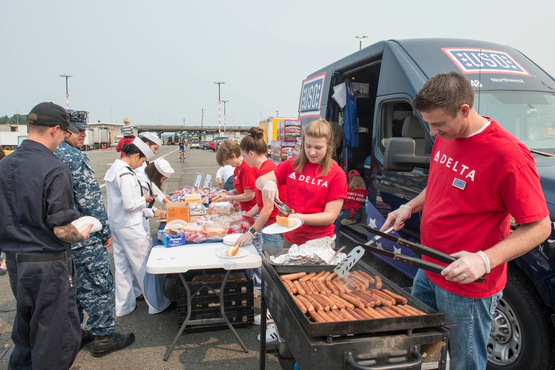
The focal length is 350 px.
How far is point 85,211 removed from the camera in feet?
10.1

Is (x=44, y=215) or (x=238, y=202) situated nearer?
(x=44, y=215)

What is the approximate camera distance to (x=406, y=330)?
1.76 meters

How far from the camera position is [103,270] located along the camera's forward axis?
3188 millimetres

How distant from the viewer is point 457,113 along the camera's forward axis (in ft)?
5.71

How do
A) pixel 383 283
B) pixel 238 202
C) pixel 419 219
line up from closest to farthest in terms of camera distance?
1. pixel 383 283
2. pixel 419 219
3. pixel 238 202

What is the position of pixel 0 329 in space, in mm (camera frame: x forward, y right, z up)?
(3758, -2949, -1535)

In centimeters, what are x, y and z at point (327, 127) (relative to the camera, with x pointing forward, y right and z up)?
(289, 41, 47)

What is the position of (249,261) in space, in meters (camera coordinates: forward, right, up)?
(3.09, -0.25, -0.67)

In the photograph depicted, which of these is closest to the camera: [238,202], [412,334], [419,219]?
[412,334]

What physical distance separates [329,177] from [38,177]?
211 centimetres

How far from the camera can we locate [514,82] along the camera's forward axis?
354 centimetres

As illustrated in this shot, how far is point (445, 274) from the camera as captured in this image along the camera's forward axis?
5.34ft

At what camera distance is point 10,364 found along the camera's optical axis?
260cm

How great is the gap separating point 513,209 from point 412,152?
4.56 ft

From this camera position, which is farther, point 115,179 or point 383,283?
point 115,179

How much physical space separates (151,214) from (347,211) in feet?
9.30

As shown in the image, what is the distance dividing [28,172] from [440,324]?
2.62m

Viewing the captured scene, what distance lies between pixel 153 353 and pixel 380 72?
391 centimetres

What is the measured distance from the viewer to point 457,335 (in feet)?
6.48

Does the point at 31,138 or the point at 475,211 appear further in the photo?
the point at 31,138

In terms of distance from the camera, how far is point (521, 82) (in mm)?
3549

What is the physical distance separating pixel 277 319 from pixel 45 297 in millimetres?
1586
